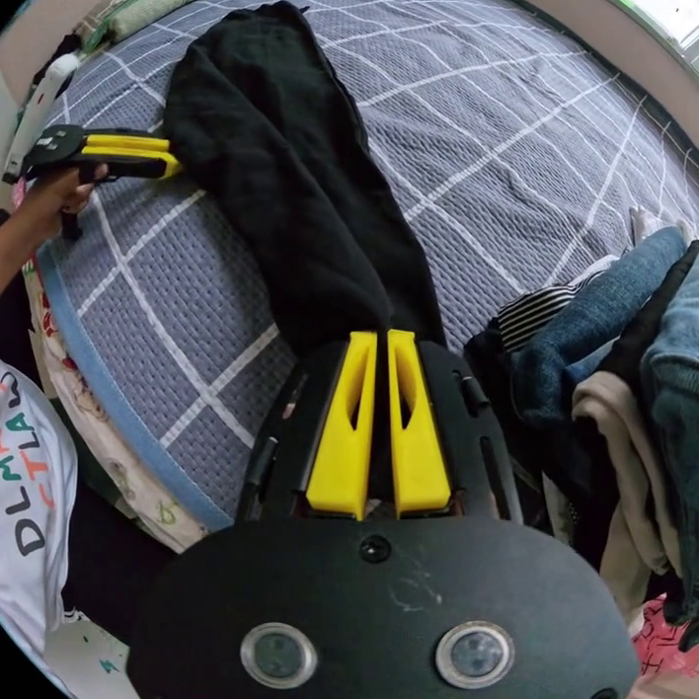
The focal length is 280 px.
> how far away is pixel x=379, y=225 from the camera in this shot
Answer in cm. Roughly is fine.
25 cm
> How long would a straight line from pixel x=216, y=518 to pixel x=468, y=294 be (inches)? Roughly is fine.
13 in
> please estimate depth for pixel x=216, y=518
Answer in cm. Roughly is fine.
22 cm
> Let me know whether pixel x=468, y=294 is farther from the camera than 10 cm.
yes
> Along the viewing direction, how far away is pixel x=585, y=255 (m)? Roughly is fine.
0.28 m
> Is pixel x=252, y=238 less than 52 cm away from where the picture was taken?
yes
